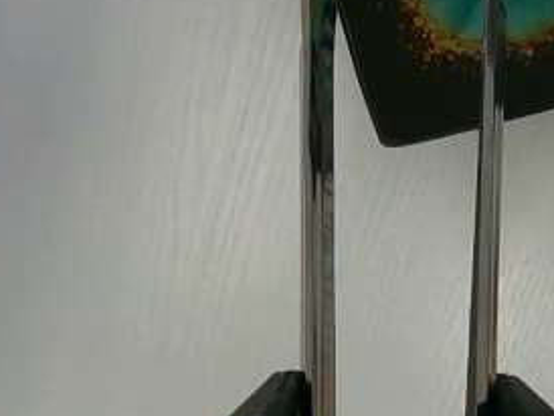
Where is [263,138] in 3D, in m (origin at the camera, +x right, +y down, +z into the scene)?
(-0.004, -0.025, 0.299)

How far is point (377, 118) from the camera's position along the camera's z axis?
0.861 ft

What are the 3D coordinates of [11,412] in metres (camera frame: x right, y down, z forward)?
(-0.118, 0.093, 0.370)

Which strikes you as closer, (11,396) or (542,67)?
(542,67)

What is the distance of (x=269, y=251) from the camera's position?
0.310 m

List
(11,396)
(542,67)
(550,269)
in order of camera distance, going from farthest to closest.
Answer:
1. (11,396)
2. (550,269)
3. (542,67)

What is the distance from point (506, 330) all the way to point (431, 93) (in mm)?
94

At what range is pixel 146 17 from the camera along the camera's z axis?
301 millimetres

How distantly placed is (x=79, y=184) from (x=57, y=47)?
5.2 centimetres

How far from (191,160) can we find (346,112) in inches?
2.51

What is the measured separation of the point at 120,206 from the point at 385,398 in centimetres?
12.9

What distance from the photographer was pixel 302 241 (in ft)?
0.998

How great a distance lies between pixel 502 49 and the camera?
248mm

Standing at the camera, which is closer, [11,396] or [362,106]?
[362,106]

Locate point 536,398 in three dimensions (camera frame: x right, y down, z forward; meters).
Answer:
(0.042, 0.031, 0.121)

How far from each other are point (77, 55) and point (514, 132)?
0.163 metres

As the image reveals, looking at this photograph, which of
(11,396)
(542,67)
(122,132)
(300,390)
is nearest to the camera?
(300,390)

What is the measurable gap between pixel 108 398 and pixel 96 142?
11.2cm

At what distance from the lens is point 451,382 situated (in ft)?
0.981

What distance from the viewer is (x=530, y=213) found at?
27.4 centimetres

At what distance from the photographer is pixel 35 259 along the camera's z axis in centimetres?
34.4

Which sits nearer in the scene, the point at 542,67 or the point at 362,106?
the point at 542,67

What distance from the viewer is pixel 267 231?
0.308 meters
